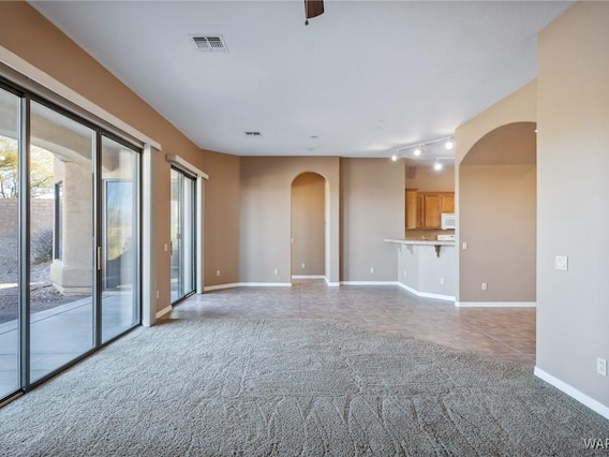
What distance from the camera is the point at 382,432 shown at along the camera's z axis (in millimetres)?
2107

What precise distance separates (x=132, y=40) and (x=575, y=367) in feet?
14.8

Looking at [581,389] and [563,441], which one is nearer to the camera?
[563,441]

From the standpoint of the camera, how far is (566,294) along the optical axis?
8.59 feet

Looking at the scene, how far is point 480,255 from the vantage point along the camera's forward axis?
5.60 m

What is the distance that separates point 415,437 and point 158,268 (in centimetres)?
401

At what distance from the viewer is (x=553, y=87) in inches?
109

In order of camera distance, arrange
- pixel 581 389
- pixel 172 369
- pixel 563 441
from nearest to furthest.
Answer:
pixel 563 441 → pixel 581 389 → pixel 172 369

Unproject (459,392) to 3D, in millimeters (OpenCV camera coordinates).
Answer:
(1237, 1306, 2645)

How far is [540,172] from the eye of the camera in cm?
292

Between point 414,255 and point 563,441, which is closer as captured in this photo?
point 563,441

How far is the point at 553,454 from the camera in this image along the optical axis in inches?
75.5

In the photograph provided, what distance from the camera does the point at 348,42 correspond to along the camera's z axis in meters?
2.95

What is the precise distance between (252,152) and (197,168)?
55.7 inches

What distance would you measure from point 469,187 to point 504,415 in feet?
13.4

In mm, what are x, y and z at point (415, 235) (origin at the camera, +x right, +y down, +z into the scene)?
(3252, 204, 9697)

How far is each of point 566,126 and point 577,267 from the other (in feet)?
3.64

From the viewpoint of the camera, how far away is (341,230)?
8095 mm

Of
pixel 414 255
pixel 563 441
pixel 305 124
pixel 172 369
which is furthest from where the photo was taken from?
pixel 414 255

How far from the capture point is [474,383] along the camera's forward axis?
2.80 m

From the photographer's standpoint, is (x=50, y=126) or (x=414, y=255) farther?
(x=414, y=255)

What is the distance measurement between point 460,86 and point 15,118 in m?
4.39

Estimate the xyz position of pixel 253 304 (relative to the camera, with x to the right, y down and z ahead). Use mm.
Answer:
(-915, 1356, 5901)
